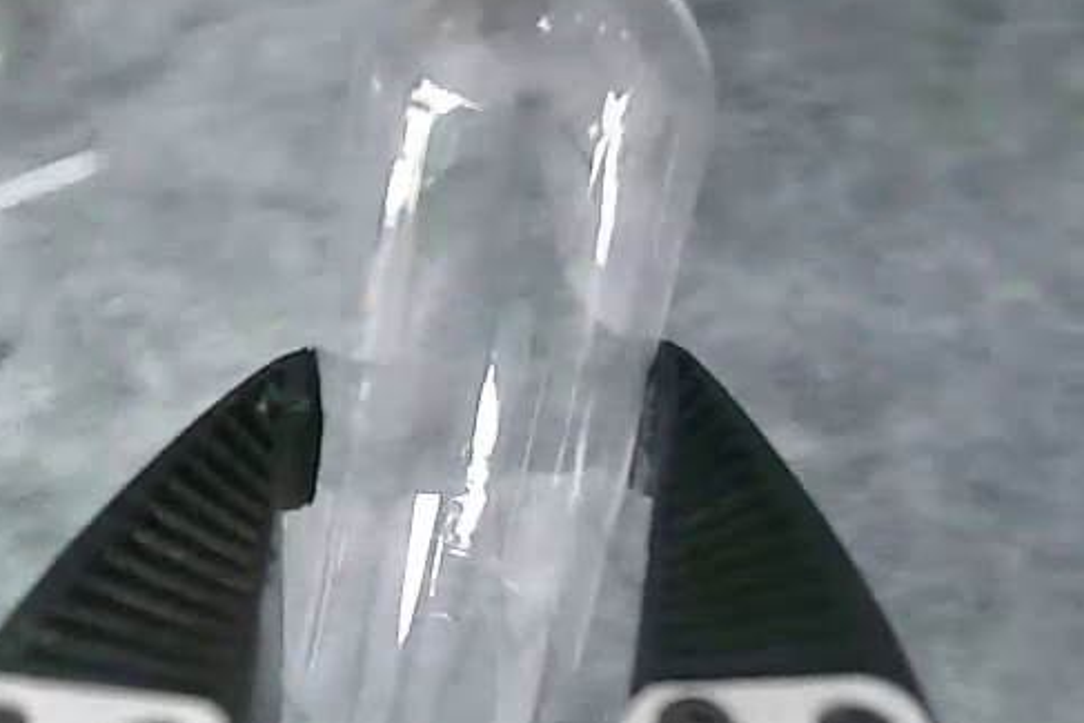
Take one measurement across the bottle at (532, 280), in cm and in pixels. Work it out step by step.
Real size ≈ 4.6 cm
Opposite edges: (341, 250), (669, 302)
Apparent size = √((669 − 341)² + (302 − 250)²) = 332 px
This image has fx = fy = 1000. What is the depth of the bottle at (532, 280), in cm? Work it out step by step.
Distance = focal length × real size / apparent size = 1000 × 4.6 / 332 = 13.9 cm
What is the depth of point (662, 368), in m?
0.128
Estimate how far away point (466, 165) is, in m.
0.130
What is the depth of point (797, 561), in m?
0.093
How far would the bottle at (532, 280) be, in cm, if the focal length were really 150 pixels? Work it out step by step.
Distance = focal length × real size / apparent size = 150 × 4.6 / 332 = 2.1 cm
